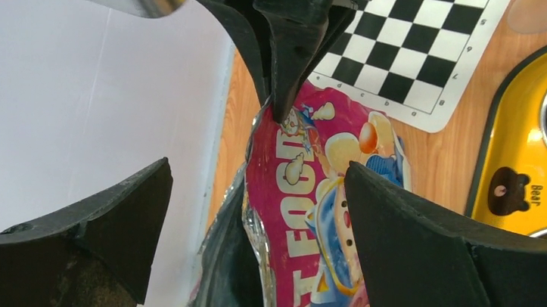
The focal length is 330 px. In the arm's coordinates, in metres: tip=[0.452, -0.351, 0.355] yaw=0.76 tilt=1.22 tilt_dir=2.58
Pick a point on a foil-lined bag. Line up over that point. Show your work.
Foil-lined bag: pixel (334, 132)
Spot straight below the gripper: (333, 182)
Gap right in the picture ≈ -0.005 m
Gap up in the picture ≈ 0.039 m
Picture right, in the arm's axes = (cos(yaw), sin(yaw)) = (cos(0.76), sin(0.76)) = (0.725, 0.689)
Picture up, in the arm's axes = (-sin(yaw), cos(yaw)) = (-0.689, 0.725)
Move = gap right × picture right + gap up × picture up = -0.005 × (0.725, 0.689) + 0.039 × (-0.689, 0.725) = (-0.030, 0.025) m
Target = tip + move = (0.452, -0.351) + (-0.030, 0.025) = (0.422, -0.326) m
Distance to move = √((-0.030)² + 0.025²) = 0.039 m
Already lined up (within 0.02 m)? 0.039 ≥ 0.02, so no
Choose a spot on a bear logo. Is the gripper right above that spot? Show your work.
Bear logo: pixel (505, 200)
Spot straight below the gripper: (333, 182)
Gap right in the picture ≈ 0.103 m
Gap up in the picture ≈ -0.007 m
Picture right, in the arm's axes = (cos(yaw), sin(yaw)) = (cos(0.76), sin(0.76)) = (0.725, 0.689)
Picture up, in the arm's axes = (-sin(yaw), cos(yaw)) = (-0.689, 0.725)
Move = gap right × picture right + gap up × picture up = 0.103 × (0.725, 0.689) + (-0.007) × (-0.689, 0.725) = (0.079, 0.066) m
Target = tip + move = (0.452, -0.351) + (0.079, 0.066) = (0.531, -0.285) m
Distance to move = √(0.079² + 0.066²) = 0.103 m
Lined up (within 0.02 m)? 0.103 ≥ 0.02, so no
